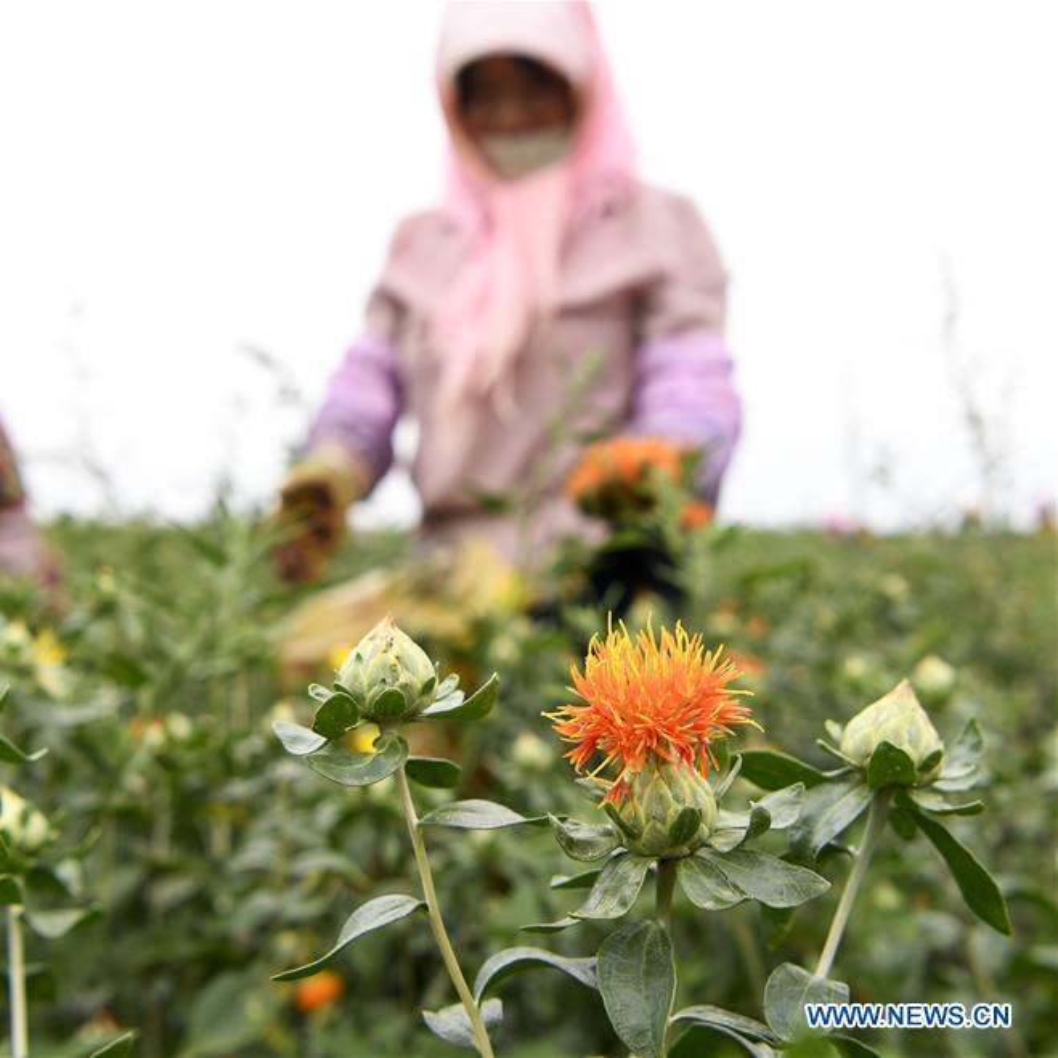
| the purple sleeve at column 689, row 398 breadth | 0.14 m |
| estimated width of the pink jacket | 0.47 m |
